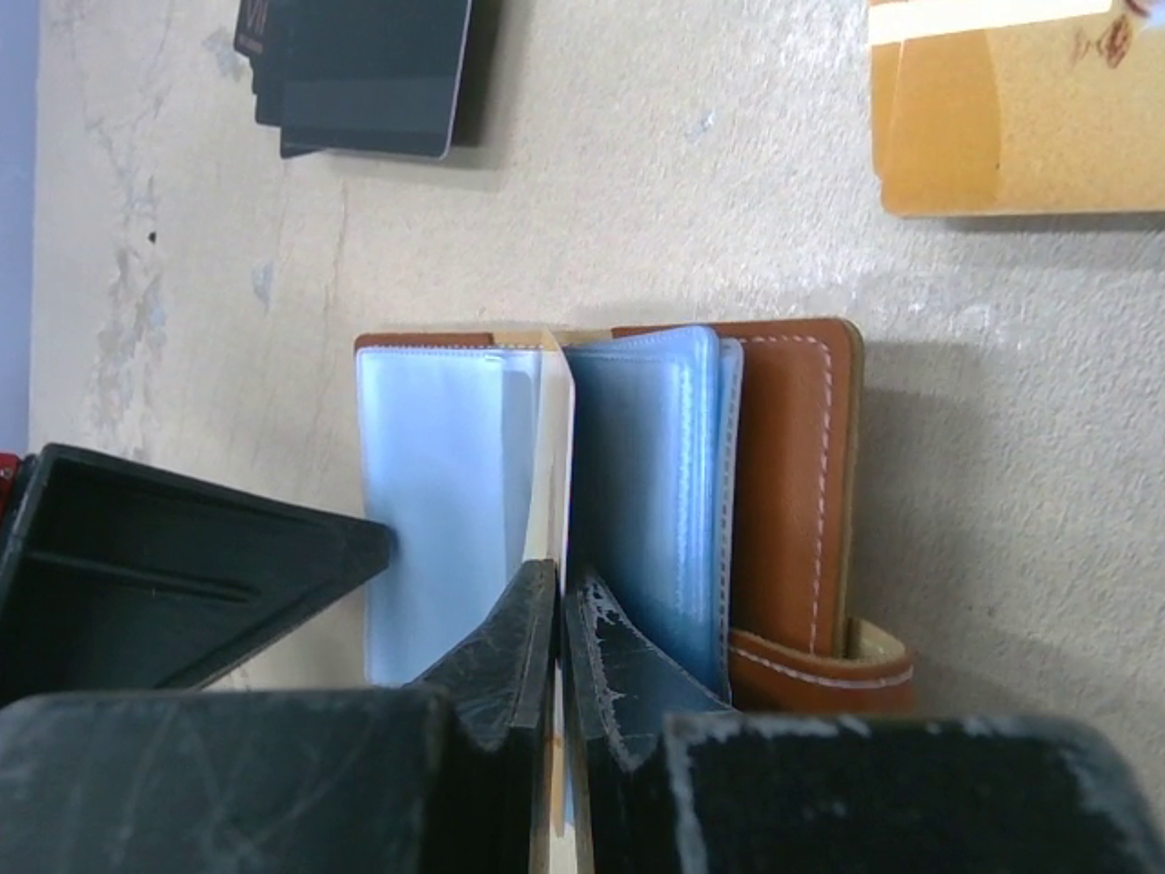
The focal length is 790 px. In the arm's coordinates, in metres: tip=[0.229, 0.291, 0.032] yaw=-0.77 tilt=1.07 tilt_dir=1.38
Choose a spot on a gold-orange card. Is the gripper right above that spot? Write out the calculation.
Gold-orange card: pixel (556, 456)
Where the gripper would land: (646, 574)
Gap right in the image ≈ 0.004 m
Gap up in the image ≈ 0.025 m
Image right, in the arm's axes = (cos(yaw), sin(yaw)) = (cos(-0.77), sin(-0.77)) = (0.718, -0.696)
Image up, in the arm's axes = (-sin(yaw), cos(yaw)) = (0.696, 0.718)
Move = gap right · image right + gap up · image up = 0.004 · (0.718, -0.696) + 0.025 · (0.696, 0.718) = (0.020, 0.015) m
Goal = tip + move = (0.229, 0.291) + (0.020, 0.015) = (0.249, 0.306) m
Length of the move = √(0.020² + 0.015²) = 0.025 m
Lined up (within 0.02 m)? 0.025 ≥ 0.02, so no
